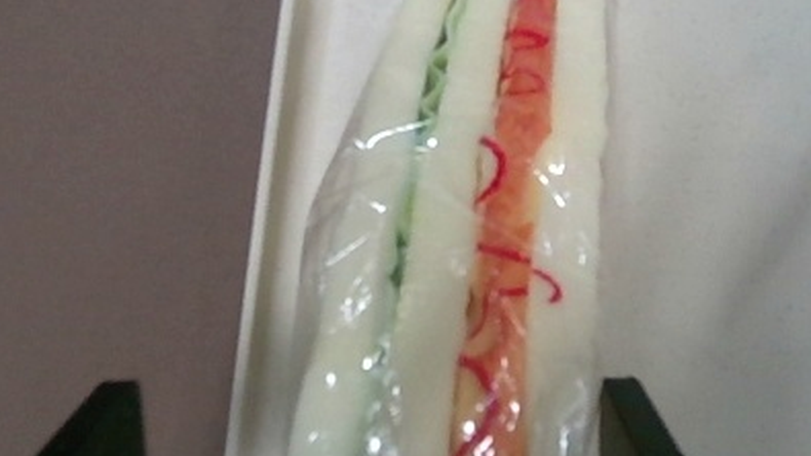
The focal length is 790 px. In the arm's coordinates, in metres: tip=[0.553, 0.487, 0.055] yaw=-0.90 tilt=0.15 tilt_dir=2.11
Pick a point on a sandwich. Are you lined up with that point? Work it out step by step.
Sandwich: at (450, 300)
Going straight down, the gripper lands at: (378, 387)
Gap right in the image ≈ 0.016 m
Gap up in the image ≈ 0.020 m
Image right, in the arm's axes = (cos(yaw), sin(yaw)) = (cos(-0.90), sin(-0.90)) = (0.622, -0.783)
Image up, in the arm's axes = (-sin(yaw), cos(yaw)) = (0.783, 0.622)
Move = gap right * image right + gap up * image up = 0.016 * (0.622, -0.783) + 0.020 * (0.783, 0.622) = (0.026, 0.000) m
Goal = tip + move = (0.553, 0.487) + (0.026, 0.000) = (0.579, 0.487) m
Length of the move = sqrt(0.026^2 + 0.000^2) = 0.026 m
Lined up (within 0.02 m)? 0.026 >= 0.02, so no
